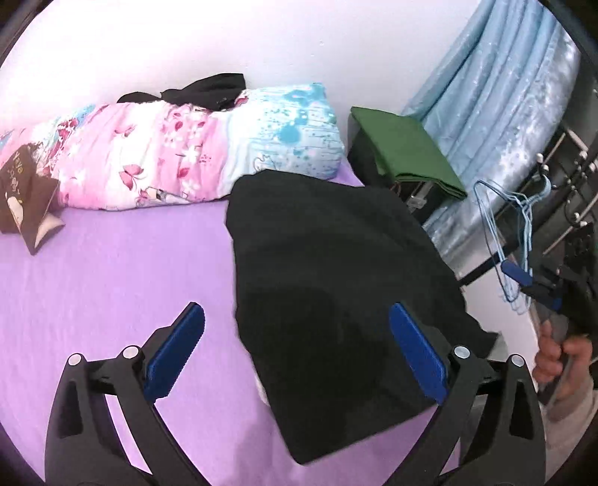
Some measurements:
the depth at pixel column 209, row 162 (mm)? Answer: 575 mm.
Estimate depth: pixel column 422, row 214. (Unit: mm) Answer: 785 mm.
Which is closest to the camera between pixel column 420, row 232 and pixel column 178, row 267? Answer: Pixel column 420, row 232.
